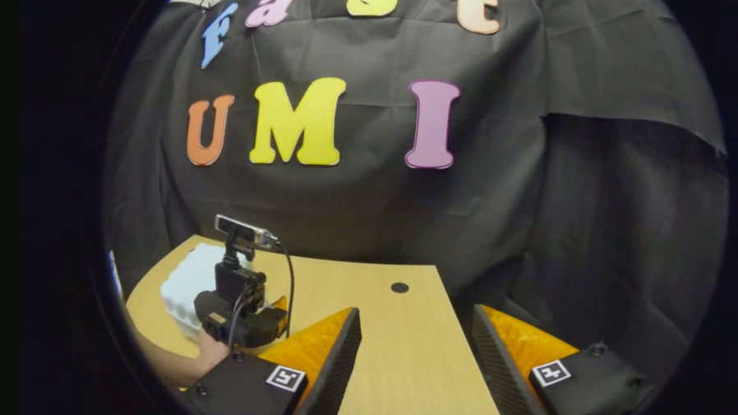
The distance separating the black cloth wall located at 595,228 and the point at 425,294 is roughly 63.2 cm.
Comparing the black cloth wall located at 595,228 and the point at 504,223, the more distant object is the point at 504,223.
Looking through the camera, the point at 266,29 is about 69.9 cm away.
